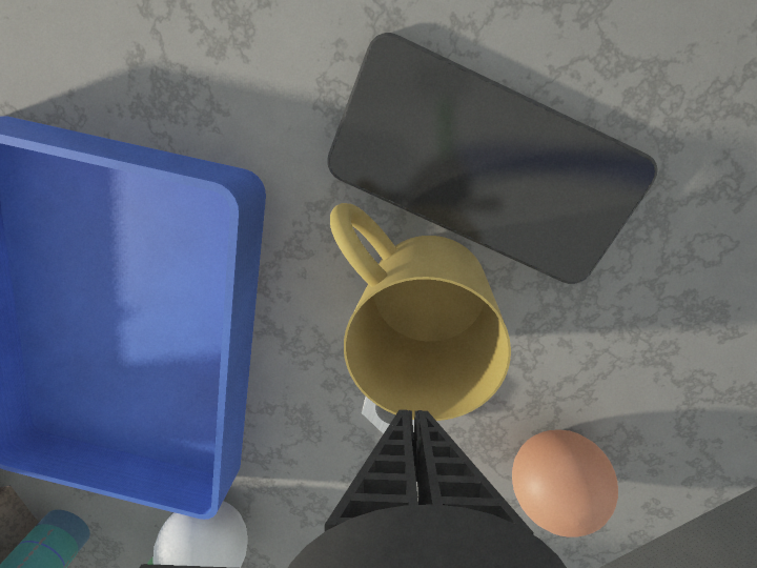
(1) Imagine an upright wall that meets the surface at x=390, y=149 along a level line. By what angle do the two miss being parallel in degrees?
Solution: 90
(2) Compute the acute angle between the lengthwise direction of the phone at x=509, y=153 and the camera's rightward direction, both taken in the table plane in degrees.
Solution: 23
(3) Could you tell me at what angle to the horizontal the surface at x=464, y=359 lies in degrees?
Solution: 87
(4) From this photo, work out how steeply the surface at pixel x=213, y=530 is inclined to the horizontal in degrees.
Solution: 78
